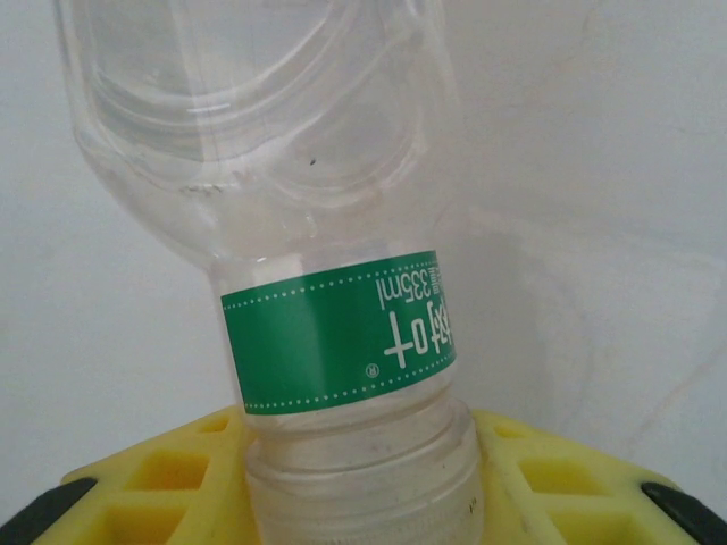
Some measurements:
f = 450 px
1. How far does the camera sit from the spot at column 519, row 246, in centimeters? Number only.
13.9
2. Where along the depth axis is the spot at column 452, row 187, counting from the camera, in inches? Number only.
5.7
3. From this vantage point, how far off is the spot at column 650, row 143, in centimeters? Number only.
12.9
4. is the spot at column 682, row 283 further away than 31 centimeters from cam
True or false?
False
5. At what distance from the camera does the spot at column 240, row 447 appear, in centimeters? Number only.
7.4
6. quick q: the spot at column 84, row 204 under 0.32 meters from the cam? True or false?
True
